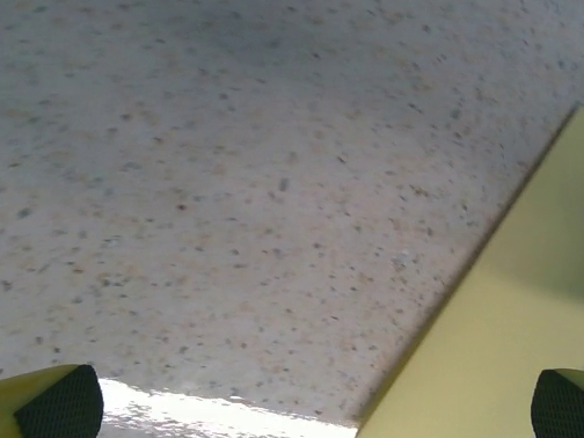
The lateral move that lines the hand up with the smooth pale-yellow paper at column 566, row 260 is 12.9 cm right.
The approach depth from the fingertips to the smooth pale-yellow paper at column 566, row 260 is about 13.2 cm.
